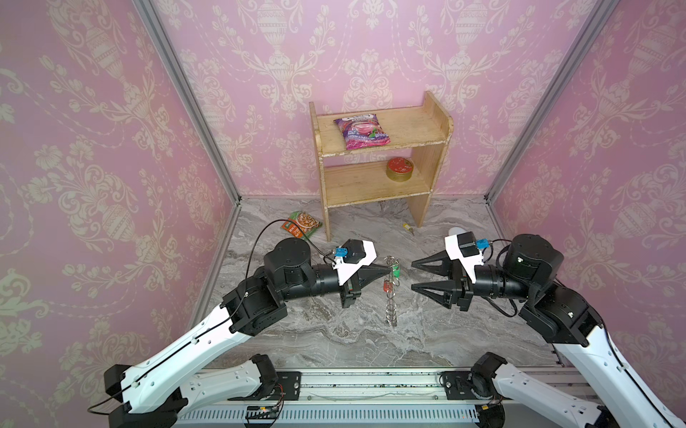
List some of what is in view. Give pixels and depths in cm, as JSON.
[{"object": "round red-lid tin", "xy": [399, 169], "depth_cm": 98.0}, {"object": "wooden two-tier shelf", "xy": [400, 154], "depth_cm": 108.9}, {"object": "purple snack bag", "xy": [364, 131], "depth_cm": 77.2}]
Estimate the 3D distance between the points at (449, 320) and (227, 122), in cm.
105.5
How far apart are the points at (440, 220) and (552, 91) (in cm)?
57.5
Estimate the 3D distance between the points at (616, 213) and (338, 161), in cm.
89.3
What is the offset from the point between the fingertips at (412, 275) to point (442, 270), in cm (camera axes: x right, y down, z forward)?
6.4, -0.7, 1.6
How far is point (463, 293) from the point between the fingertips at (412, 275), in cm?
10.1
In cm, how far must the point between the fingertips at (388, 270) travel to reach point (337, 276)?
11.1
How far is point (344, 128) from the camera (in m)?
0.786
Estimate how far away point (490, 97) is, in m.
0.911
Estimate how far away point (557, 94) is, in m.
0.868
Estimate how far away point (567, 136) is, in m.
0.847
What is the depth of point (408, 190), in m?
0.961
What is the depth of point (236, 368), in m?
0.603
